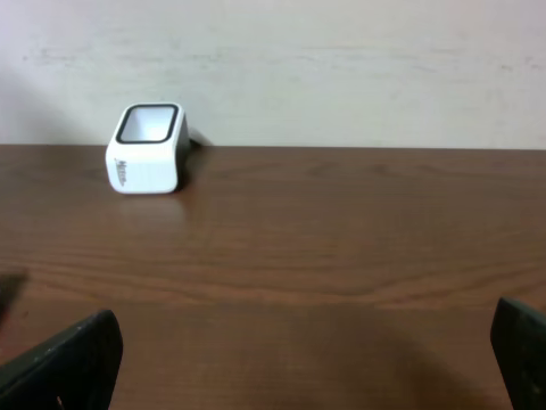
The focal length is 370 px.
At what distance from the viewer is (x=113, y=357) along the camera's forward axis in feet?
0.309

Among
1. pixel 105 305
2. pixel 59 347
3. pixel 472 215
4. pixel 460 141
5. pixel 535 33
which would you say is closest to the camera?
pixel 59 347

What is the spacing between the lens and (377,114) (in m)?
0.573

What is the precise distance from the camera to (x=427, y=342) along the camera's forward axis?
10.88 inches

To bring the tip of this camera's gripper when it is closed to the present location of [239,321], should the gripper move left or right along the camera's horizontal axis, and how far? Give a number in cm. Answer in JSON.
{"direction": "left", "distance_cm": 3.3}

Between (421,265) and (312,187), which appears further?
(312,187)

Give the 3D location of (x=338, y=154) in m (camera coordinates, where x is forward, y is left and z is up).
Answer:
(0.584, -0.105, 0.081)

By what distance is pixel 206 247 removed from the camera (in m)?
0.392

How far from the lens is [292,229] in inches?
16.26

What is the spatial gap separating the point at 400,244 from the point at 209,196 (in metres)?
0.245

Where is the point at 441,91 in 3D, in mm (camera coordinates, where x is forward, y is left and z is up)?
(546, -259, 173)

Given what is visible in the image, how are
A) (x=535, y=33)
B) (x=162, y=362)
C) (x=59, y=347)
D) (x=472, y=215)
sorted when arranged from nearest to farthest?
1. (x=59, y=347)
2. (x=162, y=362)
3. (x=472, y=215)
4. (x=535, y=33)

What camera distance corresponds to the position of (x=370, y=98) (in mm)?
561

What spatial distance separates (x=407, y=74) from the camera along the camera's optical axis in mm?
538

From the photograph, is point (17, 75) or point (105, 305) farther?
point (17, 75)

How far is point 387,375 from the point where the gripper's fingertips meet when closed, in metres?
0.197

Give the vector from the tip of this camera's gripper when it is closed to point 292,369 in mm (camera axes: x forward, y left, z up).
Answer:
(170, -8, -84)

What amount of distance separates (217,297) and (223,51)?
0.377 meters

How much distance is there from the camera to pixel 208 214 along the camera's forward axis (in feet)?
1.464

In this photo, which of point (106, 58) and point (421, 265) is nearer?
point (421, 265)

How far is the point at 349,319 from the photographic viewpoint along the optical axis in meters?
0.300

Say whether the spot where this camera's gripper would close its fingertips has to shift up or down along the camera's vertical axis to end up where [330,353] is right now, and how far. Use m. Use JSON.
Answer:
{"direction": "down", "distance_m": 0.077}

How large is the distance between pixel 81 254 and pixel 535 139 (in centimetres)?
66.6

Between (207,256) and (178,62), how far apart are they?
33.3 cm

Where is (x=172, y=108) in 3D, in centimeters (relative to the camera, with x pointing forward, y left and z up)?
(52.0, 13.8, 13.3)

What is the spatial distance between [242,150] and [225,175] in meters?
0.089

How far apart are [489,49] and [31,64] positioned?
688 mm
